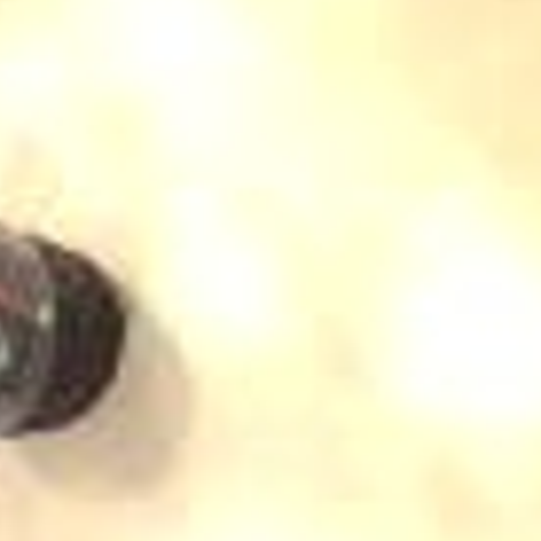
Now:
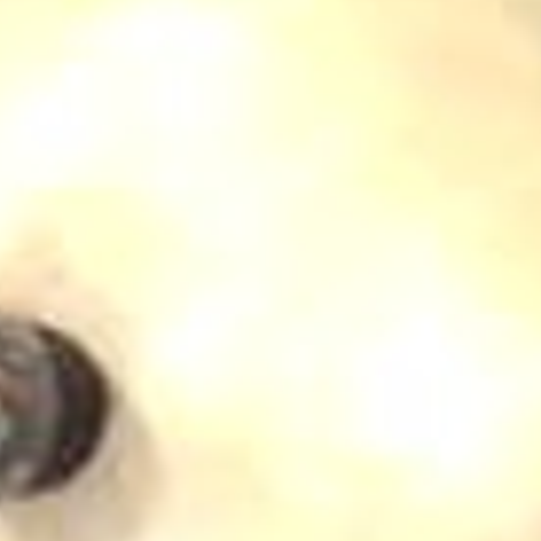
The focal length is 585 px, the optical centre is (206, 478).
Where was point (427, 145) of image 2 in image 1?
out of view
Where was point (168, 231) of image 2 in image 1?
[163, 123]
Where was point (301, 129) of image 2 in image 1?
out of view
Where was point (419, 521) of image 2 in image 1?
[490, 402]
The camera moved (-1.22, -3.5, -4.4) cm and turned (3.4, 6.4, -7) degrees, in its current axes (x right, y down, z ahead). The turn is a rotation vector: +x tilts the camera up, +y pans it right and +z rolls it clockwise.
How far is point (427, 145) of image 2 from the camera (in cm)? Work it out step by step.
In image 1: out of view, so can't triangulate
Depth by eye ≈ 35.3 cm
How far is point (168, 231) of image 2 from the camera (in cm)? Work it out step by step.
In image 1: (163, 123)
Lens distortion: too large to triangulate
Depth by eye ≈ 38.1 cm
